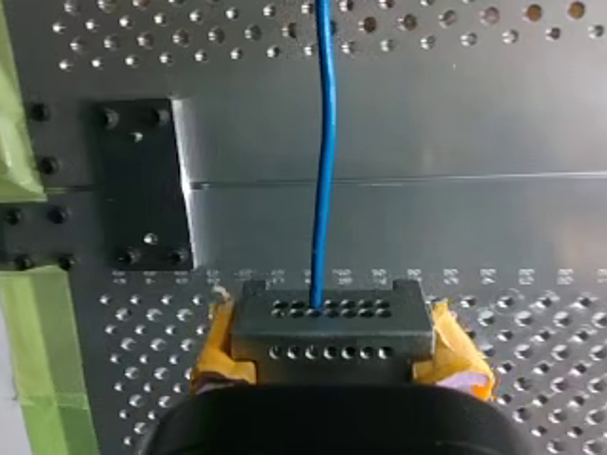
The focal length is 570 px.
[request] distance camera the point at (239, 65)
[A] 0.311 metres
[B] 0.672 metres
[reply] A
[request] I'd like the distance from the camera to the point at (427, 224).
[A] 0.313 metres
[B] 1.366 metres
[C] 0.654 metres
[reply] A
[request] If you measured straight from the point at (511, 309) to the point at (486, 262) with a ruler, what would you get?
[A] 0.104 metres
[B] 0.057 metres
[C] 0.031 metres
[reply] C
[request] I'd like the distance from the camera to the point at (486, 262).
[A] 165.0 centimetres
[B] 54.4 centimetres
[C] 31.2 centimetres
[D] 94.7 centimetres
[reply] C
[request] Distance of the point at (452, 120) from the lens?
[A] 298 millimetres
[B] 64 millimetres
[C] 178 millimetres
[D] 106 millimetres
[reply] A
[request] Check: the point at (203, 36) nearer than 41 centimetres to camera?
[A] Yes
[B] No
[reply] A
